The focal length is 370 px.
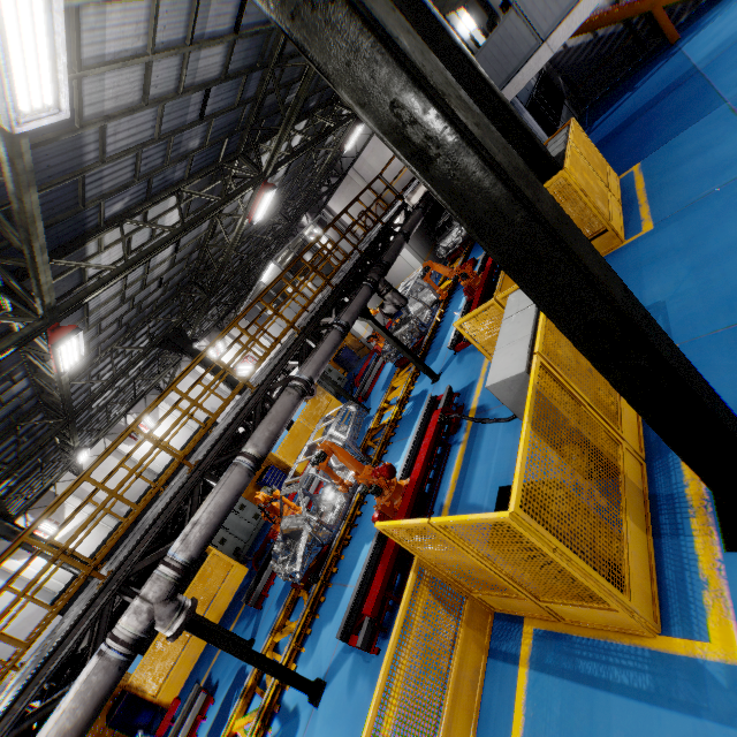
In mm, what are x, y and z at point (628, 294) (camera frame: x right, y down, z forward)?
(1927, -551, 2734)

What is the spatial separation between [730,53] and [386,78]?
599 inches

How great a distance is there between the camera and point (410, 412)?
1142 cm

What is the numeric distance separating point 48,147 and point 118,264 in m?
5.04

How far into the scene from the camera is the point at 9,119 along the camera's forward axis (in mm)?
3373

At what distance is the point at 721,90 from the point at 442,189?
12.8 m

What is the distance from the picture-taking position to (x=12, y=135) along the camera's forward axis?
3895mm

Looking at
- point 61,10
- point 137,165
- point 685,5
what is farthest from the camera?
point 685,5

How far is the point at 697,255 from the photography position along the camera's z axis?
6.50 meters

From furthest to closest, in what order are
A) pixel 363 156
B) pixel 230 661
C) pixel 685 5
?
pixel 363 156, pixel 685 5, pixel 230 661

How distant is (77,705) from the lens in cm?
463

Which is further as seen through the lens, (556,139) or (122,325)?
(122,325)

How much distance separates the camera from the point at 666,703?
329cm

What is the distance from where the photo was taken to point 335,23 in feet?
6.72

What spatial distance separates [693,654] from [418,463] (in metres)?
4.98

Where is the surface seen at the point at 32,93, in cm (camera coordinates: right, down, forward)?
(-311, -255, 342)

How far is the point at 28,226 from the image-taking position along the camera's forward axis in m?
5.09

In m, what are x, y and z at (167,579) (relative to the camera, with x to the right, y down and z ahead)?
(-3.04, 3.20, 5.57)

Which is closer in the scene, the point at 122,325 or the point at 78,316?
the point at 78,316

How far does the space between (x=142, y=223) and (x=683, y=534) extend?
1162 cm

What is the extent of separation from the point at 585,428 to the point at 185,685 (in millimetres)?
13697

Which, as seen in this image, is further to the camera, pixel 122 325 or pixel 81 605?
pixel 122 325

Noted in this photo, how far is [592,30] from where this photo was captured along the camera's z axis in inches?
614
